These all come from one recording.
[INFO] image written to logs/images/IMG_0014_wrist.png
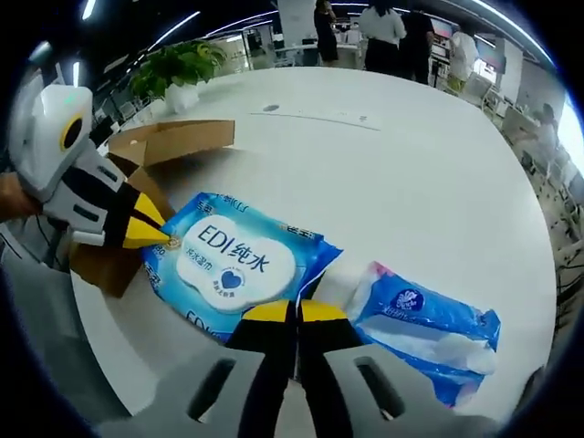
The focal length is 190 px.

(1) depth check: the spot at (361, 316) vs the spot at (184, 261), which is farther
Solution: the spot at (184, 261)
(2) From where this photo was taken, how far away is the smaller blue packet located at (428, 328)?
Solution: approximately 7.2 centimetres
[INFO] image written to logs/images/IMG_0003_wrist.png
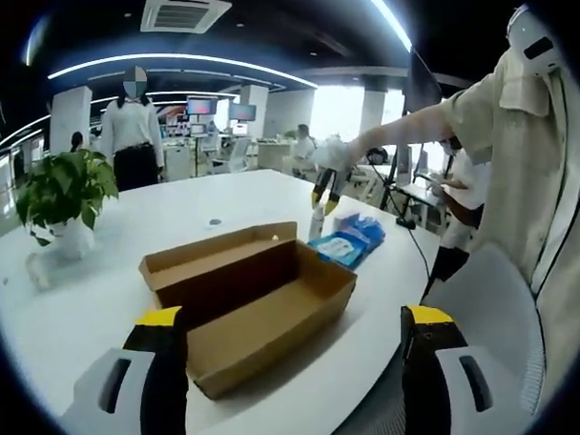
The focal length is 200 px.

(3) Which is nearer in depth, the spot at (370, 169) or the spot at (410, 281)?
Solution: the spot at (410, 281)
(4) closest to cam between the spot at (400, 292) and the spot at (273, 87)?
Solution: the spot at (400, 292)
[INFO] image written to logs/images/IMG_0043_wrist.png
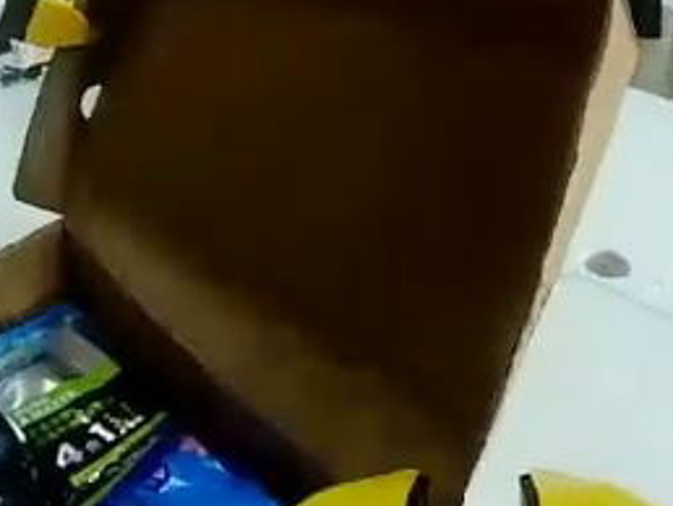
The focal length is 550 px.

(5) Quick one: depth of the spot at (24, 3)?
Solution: approximately 24.5 centimetres
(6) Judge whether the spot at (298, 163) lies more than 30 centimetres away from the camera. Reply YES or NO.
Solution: NO
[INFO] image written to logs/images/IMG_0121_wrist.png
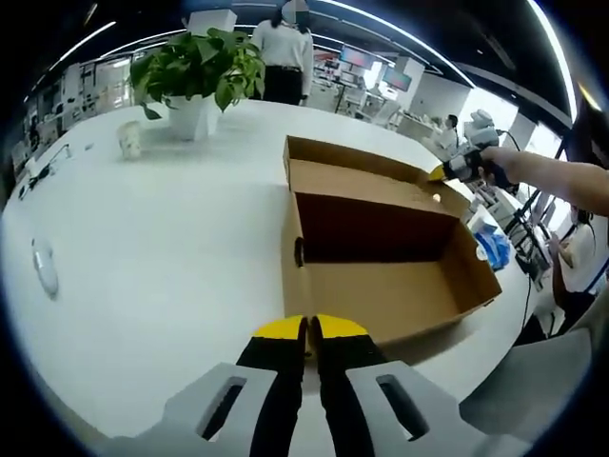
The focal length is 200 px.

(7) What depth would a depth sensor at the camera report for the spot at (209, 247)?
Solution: approximately 23.4 centimetres
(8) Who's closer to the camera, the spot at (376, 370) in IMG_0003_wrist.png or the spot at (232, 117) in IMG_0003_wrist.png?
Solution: the spot at (376, 370) in IMG_0003_wrist.png
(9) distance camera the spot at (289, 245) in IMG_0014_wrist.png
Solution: approximately 14.6 centimetres
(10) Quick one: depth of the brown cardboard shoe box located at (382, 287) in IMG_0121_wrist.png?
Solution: approximately 23.8 centimetres
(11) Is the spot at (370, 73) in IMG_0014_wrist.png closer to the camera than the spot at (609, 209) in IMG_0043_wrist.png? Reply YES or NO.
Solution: NO
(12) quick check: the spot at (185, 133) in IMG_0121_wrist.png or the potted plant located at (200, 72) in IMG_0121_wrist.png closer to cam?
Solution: the potted plant located at (200, 72) in IMG_0121_wrist.png
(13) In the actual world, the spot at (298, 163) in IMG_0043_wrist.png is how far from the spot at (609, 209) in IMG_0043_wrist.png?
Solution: approximately 39.5 centimetres
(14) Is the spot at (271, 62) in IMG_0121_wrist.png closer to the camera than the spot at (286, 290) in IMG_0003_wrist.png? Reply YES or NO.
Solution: NO
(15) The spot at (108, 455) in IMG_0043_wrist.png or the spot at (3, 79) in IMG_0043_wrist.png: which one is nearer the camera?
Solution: the spot at (108, 455) in IMG_0043_wrist.png
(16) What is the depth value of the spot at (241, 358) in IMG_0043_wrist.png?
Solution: approximately 21.5 centimetres
